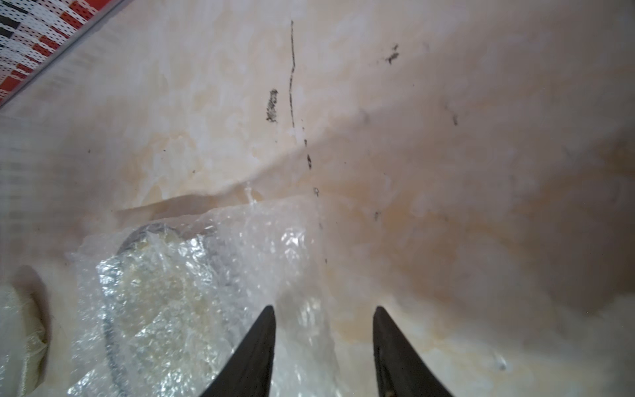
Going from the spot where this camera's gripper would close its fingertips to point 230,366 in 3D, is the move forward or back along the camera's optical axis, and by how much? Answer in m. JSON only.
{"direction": "back", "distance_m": 0.032}

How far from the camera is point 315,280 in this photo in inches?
5.29

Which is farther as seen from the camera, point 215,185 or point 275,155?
point 215,185

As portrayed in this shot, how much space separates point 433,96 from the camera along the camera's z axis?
11.3cm

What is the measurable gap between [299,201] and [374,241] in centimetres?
5.1

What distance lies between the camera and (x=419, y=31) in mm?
117

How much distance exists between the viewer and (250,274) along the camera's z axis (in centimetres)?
15.5

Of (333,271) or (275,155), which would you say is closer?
(333,271)

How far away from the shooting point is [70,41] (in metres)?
0.307

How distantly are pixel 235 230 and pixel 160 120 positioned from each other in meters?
0.133

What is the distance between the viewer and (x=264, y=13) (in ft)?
0.530

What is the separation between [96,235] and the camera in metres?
0.242

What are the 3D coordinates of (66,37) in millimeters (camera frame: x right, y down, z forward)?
(-385, -225, 339)

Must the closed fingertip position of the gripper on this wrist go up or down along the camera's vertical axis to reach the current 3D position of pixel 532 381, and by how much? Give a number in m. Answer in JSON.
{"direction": "down", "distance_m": 0.021}

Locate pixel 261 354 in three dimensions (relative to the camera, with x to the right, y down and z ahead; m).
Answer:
(-0.018, 0.048, 0.072)

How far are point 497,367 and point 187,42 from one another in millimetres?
294

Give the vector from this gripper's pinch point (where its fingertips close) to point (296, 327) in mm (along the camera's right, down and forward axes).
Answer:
(-14, 26, 43)

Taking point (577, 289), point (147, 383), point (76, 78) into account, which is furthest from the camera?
point (76, 78)

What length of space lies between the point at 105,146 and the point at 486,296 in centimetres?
35.6

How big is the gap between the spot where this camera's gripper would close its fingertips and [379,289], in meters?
0.040

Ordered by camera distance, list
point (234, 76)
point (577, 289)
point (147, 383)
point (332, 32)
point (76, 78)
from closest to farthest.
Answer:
point (577, 289), point (332, 32), point (234, 76), point (147, 383), point (76, 78)

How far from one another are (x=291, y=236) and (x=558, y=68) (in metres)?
0.147

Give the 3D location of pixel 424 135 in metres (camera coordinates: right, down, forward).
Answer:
(0.054, -0.029, 0.113)

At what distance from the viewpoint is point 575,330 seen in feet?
0.285

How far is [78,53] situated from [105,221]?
22.1 cm

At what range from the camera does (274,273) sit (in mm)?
147
